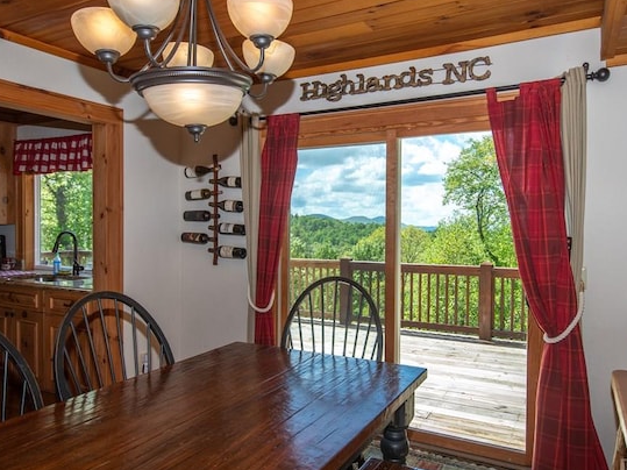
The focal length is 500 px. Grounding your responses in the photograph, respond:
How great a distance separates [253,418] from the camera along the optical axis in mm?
1546

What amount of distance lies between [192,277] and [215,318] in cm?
36

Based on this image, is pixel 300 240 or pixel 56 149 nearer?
pixel 300 240

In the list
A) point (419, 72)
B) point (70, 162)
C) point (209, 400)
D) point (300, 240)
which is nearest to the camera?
point (209, 400)

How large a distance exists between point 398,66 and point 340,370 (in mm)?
1839

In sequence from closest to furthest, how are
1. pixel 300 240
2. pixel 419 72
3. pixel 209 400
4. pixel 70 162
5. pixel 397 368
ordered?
1. pixel 209 400
2. pixel 397 368
3. pixel 419 72
4. pixel 300 240
5. pixel 70 162

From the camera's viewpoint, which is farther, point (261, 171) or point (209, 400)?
point (261, 171)

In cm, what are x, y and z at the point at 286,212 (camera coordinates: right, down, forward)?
(-17, -15, 329)

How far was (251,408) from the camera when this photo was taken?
162cm

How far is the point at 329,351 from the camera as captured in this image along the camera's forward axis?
12.5 ft

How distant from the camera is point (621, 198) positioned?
2.42 meters

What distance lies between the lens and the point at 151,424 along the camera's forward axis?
150cm

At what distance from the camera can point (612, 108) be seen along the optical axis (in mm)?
2422

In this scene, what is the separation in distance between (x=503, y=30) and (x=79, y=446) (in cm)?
256

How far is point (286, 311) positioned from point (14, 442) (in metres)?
2.19

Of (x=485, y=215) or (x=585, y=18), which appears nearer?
(x=585, y=18)

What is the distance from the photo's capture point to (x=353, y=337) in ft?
12.8

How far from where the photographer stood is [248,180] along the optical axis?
11.1 feet

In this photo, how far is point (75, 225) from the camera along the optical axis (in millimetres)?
4516

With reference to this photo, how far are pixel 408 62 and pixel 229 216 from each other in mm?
1619

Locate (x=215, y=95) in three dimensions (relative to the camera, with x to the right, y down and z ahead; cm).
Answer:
(-29, -41, 148)

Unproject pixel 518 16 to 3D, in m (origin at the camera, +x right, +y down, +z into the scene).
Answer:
(0.97, -1.04, 2.37)

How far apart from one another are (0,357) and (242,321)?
1996 mm
